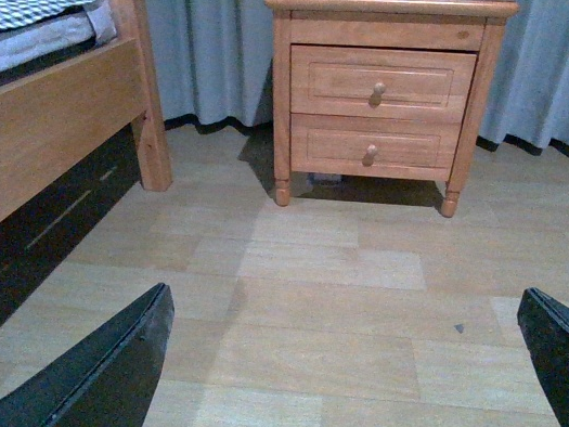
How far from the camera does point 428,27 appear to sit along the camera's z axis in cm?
79.6

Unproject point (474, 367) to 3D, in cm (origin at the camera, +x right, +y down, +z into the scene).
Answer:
(29.9, 24.3, 66.5)

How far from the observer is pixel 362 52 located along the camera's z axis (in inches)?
33.13

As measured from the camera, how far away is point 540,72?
3.829ft

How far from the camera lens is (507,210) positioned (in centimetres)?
106.6

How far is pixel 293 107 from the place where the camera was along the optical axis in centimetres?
91.8

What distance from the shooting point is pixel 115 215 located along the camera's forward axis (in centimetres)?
104.8

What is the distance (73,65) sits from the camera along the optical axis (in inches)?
28.13

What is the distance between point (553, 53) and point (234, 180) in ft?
3.08

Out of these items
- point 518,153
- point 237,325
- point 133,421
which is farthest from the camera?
point 518,153

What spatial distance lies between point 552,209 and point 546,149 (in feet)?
1.34

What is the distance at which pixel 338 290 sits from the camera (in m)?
0.83

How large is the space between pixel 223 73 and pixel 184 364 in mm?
848

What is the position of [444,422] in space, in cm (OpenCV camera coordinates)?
(22.4, 29.1, 59.0)

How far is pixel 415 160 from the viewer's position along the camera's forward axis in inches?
36.37

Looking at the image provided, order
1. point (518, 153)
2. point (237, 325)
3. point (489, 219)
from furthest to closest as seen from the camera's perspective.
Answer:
point (518, 153)
point (489, 219)
point (237, 325)

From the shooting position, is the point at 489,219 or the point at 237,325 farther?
the point at 489,219

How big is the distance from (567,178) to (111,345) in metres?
1.42

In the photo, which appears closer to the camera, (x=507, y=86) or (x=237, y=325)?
(x=237, y=325)

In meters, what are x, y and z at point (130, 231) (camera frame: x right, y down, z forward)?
(-0.346, 0.040, 0.992)

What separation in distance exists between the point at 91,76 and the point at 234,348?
52.6 cm

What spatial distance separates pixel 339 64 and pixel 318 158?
21.2 centimetres

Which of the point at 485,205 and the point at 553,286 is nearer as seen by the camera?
the point at 553,286
